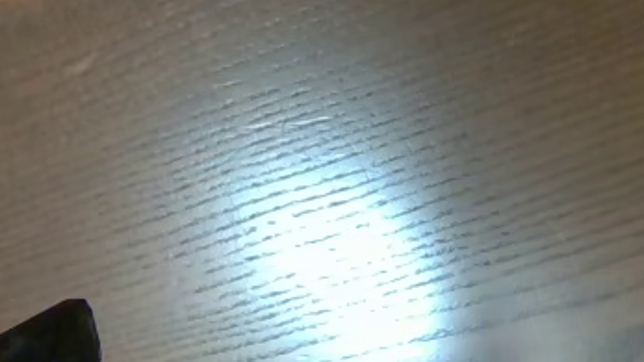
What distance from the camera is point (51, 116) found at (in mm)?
213

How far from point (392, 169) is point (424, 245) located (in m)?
0.033

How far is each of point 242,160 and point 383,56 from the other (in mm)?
61

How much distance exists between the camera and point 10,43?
20.4 cm

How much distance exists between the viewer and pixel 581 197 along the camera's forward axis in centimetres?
20.9

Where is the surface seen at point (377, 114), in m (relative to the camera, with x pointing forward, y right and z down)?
(0.203, 0.019, -0.023)

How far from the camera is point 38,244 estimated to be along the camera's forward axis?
235mm

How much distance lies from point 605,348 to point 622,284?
30 mm

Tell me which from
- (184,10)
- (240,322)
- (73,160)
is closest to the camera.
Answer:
(184,10)

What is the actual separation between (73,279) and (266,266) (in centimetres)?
7.3

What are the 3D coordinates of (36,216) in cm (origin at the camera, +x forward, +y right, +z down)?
(23.0, -10.1, 1.2)

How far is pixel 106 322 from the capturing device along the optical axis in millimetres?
247

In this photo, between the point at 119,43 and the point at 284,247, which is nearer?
the point at 119,43

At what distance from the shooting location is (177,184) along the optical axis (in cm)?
22.0

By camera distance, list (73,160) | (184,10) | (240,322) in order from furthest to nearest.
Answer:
(240,322), (73,160), (184,10)

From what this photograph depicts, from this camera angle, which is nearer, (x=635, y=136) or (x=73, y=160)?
(x=635, y=136)

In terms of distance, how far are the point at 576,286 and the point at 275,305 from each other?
0.377 feet

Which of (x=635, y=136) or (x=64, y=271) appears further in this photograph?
(x=64, y=271)

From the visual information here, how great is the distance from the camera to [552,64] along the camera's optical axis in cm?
19.0

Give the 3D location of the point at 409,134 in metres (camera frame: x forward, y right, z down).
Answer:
(0.205, 0.030, -0.016)

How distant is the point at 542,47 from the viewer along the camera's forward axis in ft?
0.618

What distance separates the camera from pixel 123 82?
20.6 cm

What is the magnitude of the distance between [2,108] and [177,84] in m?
0.060
